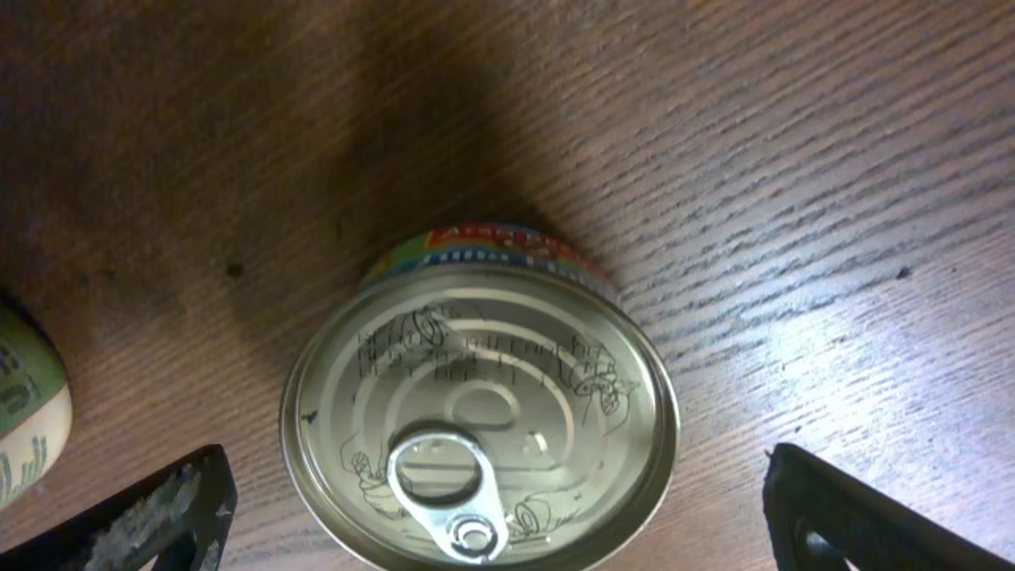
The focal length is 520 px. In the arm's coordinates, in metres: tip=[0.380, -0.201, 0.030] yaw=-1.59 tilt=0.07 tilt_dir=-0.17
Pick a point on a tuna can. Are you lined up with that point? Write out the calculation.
Tuna can: at (481, 419)
Going straight down, the gripper lands at: (501, 445)
Error right in the image ≈ -0.004 m
Error up in the image ≈ 0.007 m
Image right, in the arm's axes = (cos(yaw), sin(yaw)) = (cos(-1.59), sin(-1.59)) = (-0.019, -1.000)
Image up, in the arm's axes = (-sin(yaw), cos(yaw)) = (1.000, -0.019)
Move = error right · image right + error up · image up = -0.004 · (-0.019, -1.000) + 0.007 · (1.000, -0.019) = (0.007, 0.004) m
Goal = tip + move = (0.380, -0.201) + (0.007, 0.004) = (0.387, -0.197) m
Distance to move = √(0.007² + 0.004²) = 0.008 m
Lined up (within 0.02 m)? 0.008 < 0.02, so yes
